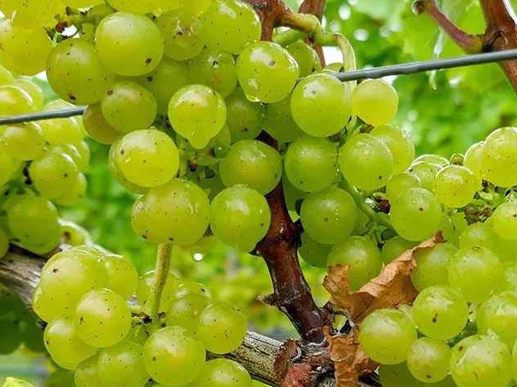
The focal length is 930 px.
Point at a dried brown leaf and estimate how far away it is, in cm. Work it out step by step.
Pixel: (378, 285)
Edge pixels: (333, 304), (444, 240)
Apparent span = √((444 − 333)² + (304 − 240)²) = 128 px
Actual span ≈ 2.5 cm
Depth = focal length × actual span ÷ apparent span = 930 × 2.5 ÷ 128 = 18.2 cm
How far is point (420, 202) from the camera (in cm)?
18.1
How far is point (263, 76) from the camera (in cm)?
17.9
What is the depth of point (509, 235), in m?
0.179
